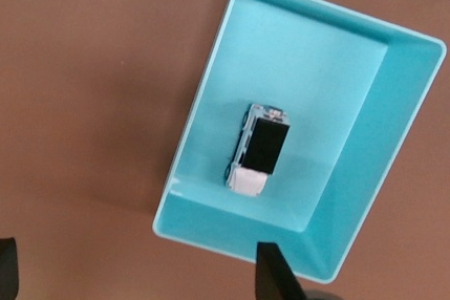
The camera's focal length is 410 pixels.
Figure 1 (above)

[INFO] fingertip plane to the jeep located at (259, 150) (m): 0.35
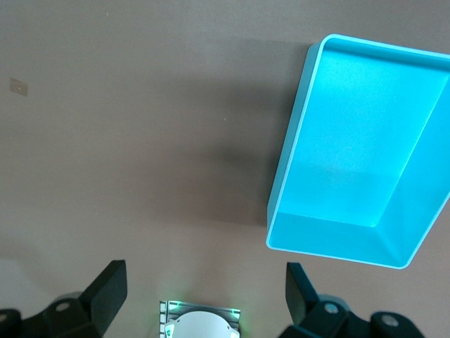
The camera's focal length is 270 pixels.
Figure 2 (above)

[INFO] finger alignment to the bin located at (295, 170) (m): 0.14 right, 0.02 up
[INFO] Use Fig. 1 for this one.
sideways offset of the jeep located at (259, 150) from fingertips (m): 0.13 right
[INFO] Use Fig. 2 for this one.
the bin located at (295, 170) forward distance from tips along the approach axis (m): 0.33
